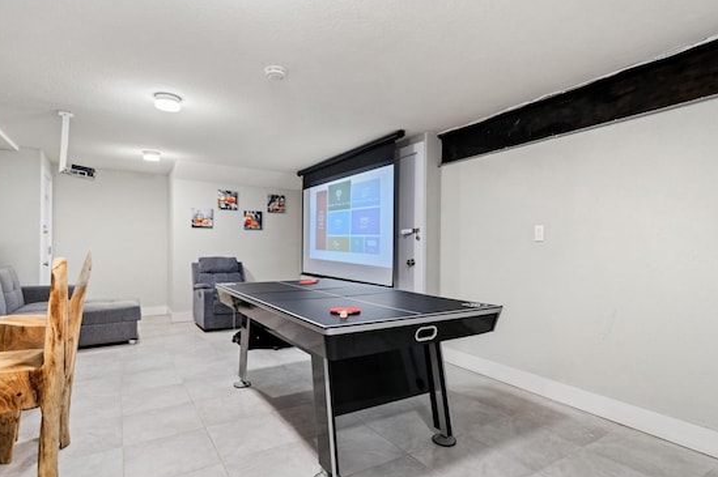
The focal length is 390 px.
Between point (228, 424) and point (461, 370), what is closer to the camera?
point (228, 424)

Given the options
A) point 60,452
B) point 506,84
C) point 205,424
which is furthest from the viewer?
point 506,84

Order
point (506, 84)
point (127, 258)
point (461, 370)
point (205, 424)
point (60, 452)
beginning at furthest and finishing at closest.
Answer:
1. point (127, 258)
2. point (461, 370)
3. point (506, 84)
4. point (205, 424)
5. point (60, 452)

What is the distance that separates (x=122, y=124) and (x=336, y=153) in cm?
246

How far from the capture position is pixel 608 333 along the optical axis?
9.42 feet

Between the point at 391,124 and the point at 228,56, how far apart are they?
188 centimetres

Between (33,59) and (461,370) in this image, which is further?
(461,370)

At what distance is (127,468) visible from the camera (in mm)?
1986

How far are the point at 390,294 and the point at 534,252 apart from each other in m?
1.36

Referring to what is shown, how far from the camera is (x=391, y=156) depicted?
4334mm

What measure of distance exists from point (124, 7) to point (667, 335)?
371cm

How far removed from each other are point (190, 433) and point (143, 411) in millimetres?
571

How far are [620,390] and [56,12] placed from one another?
4151mm

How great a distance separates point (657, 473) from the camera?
214cm

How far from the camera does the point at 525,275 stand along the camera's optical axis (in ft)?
11.3

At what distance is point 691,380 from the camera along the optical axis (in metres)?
2.48

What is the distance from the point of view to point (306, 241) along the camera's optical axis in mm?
6243

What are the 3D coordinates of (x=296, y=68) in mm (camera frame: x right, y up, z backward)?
(-435, 1167, -2680)

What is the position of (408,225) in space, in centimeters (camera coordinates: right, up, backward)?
(55, 14, -441)

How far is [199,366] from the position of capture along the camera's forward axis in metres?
3.72

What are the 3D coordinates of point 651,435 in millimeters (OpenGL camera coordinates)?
(1903, -1288, -2594)

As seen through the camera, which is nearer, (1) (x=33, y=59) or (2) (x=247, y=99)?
(1) (x=33, y=59)

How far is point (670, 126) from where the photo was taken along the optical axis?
262 centimetres
